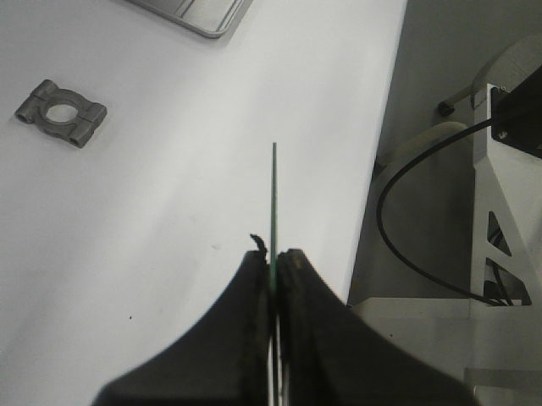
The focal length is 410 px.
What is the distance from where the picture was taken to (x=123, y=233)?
11.84 inches

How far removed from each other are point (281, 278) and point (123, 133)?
268mm

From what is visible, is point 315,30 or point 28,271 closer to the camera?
point 28,271

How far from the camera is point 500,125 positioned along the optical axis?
0.46m

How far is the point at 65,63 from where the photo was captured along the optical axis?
1.161ft

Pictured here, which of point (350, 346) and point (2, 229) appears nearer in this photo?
point (350, 346)

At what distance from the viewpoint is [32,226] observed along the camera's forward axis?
28.6cm

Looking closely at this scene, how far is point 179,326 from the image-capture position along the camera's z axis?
0.28 meters

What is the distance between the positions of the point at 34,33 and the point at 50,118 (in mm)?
93

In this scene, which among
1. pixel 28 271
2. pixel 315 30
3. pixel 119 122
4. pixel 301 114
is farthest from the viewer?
pixel 315 30

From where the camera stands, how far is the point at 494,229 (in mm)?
448

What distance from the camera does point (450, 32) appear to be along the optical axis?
1.92 metres

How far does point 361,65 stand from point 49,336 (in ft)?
1.27

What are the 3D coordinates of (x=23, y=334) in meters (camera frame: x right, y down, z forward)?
(-0.151, 0.092, 0.255)

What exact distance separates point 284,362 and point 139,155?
270mm

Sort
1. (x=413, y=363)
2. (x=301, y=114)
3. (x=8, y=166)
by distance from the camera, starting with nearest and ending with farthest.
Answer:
1. (x=413, y=363)
2. (x=8, y=166)
3. (x=301, y=114)

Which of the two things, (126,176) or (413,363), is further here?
(126,176)

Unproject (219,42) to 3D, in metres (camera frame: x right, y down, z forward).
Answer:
(-0.052, -0.142, 0.418)

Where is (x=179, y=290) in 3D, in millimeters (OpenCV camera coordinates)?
(-65, 75, 294)

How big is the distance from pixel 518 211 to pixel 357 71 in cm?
21.7

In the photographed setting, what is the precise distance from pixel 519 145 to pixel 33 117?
47.0cm

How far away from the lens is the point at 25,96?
1.079 feet

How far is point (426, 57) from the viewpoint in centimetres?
178.5
